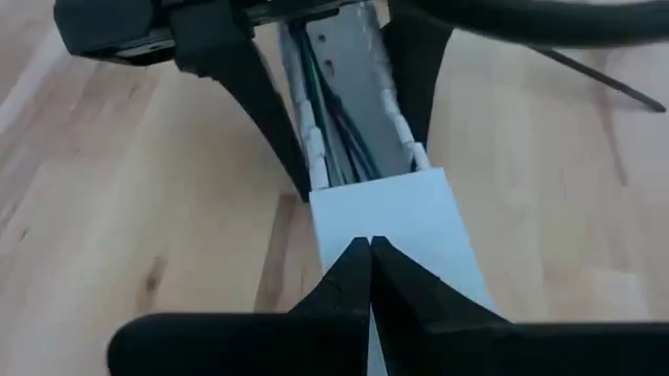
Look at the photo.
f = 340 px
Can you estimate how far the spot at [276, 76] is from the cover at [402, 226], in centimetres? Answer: ~13.8 cm
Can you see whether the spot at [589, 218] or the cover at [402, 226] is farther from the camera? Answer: The spot at [589, 218] sits farther back.
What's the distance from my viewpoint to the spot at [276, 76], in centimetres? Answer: 21.1 cm, roughly.
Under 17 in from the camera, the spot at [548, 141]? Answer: Yes
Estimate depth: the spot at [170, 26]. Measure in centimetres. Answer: The camera is 11.6 cm from the spot at [170, 26].
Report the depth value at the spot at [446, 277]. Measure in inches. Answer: The depth is 4.4 in.
